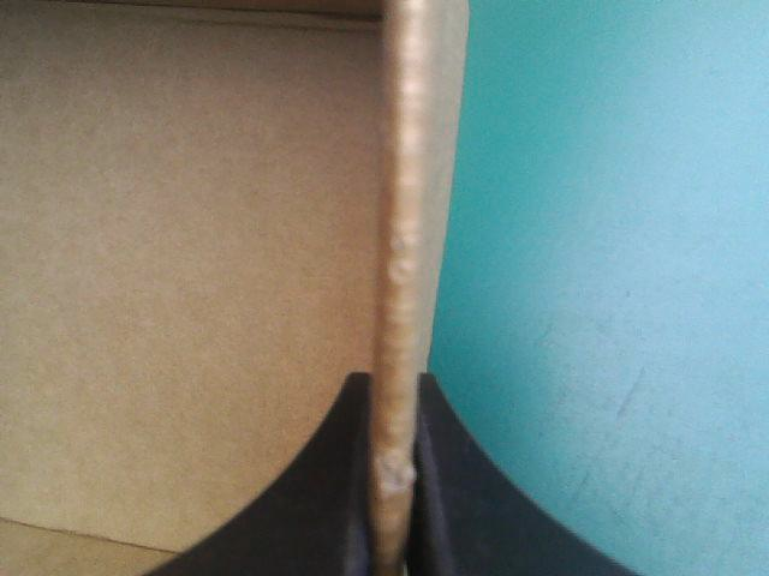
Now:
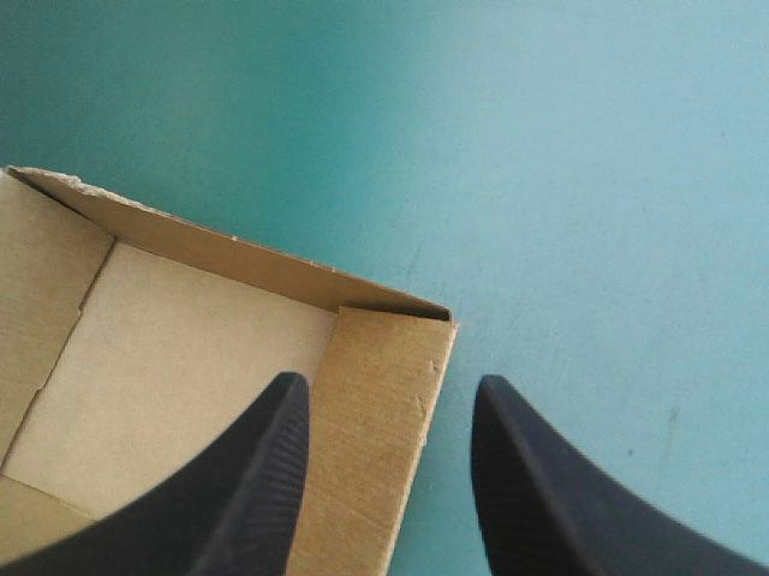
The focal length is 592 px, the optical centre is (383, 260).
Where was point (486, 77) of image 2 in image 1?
out of view
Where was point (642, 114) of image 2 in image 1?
out of view
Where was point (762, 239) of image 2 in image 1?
out of view
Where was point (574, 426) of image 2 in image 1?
out of view
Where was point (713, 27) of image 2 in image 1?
out of view
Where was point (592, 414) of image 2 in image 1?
out of view
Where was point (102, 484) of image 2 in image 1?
out of view
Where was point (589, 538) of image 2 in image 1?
on the gripper
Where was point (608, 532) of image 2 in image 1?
on the gripper
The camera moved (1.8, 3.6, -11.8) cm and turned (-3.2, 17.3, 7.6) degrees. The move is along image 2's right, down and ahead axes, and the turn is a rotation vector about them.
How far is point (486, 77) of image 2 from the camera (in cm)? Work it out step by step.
Same point in image 1: out of view, so can't triangulate
Depth by eye ~ 47.0 cm
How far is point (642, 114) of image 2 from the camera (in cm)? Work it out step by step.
Same point in image 1: out of view, so can't triangulate
Depth by eye ~ 45.4 cm
